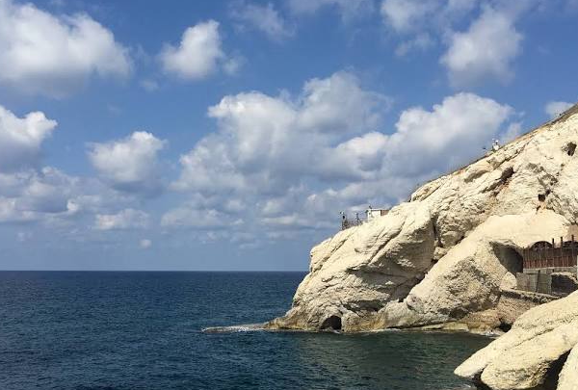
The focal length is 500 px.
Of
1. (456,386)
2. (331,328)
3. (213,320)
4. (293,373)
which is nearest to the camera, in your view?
(456,386)

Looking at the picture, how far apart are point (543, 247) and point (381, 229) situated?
15.9 m

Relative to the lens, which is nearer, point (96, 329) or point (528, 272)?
point (528, 272)

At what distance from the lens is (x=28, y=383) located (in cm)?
3554

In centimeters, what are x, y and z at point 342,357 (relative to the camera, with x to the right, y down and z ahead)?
(441, 1343, 4170)

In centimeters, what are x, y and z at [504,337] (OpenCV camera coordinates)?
(1068, 708, 2517)

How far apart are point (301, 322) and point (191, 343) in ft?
42.2

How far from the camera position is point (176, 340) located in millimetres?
53272

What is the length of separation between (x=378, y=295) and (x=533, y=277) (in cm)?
1651

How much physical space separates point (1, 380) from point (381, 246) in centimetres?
3616

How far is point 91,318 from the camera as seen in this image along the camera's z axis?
73373 mm

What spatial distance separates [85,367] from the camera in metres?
40.7

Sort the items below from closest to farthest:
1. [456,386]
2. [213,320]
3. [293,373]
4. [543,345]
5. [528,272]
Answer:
[543,345]
[456,386]
[293,373]
[528,272]
[213,320]

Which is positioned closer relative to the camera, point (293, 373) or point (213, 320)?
point (293, 373)

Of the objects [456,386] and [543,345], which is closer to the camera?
[543,345]

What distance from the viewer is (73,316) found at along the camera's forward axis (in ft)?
248

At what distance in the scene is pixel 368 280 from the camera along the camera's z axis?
54.7 meters

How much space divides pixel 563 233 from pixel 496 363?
1093 inches

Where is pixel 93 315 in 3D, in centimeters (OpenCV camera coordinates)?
(-2993, 1849, 7718)

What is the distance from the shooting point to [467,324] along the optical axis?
1959 inches

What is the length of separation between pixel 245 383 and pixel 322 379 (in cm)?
534

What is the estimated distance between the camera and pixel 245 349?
1850 inches

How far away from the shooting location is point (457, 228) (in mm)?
54318
